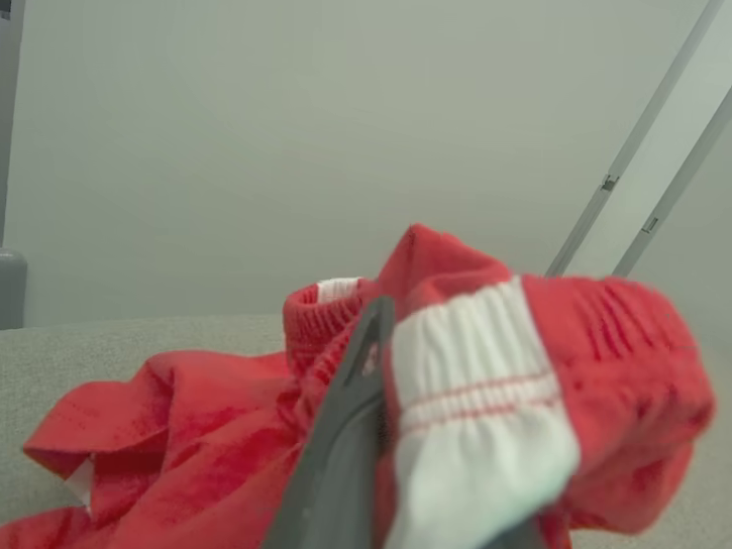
Estimate how far from the lens pixel (566, 247) is. Give it in inches. Roughly is fine.
45in.

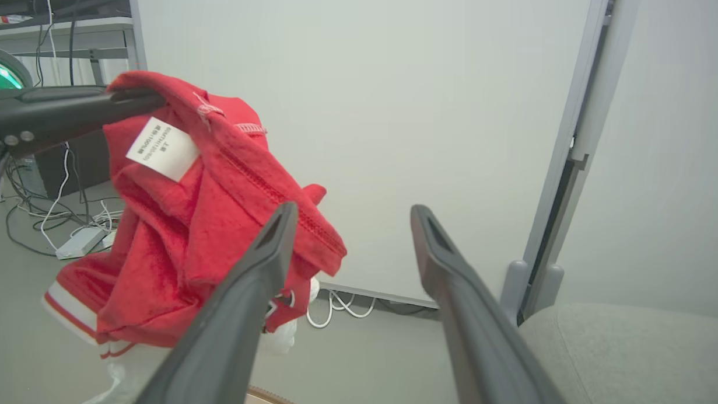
Estimate how far from the lens pixel (536, 156) is. Give it in inches. Roughly is fine.
23in.

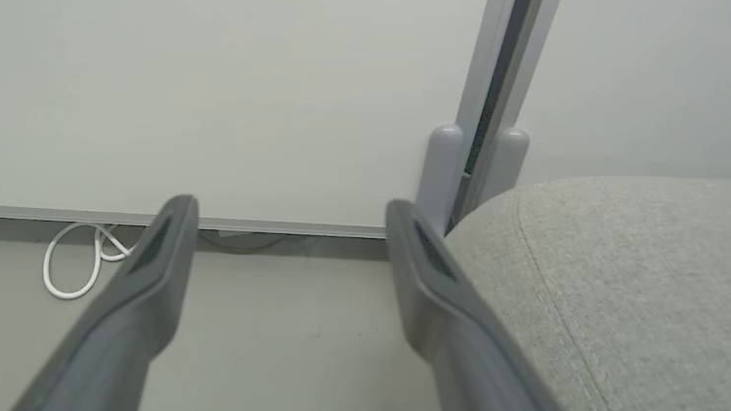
Estimate how far from the lens pixel (390, 93) is. Give it in inches. Roughly is fine.
22in.

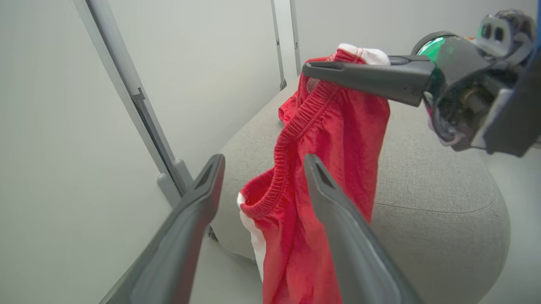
Estimate how far from the lens pixel (441, 232) is. Give it in inches. Roughly is fine.
11in.

